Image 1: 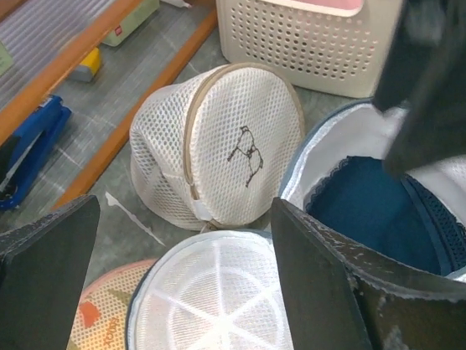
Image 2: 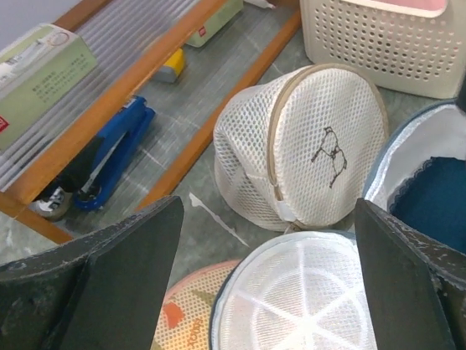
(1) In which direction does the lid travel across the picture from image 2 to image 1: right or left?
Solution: left
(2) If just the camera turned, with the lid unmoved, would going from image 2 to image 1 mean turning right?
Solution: yes
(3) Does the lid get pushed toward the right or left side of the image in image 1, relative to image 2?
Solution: left
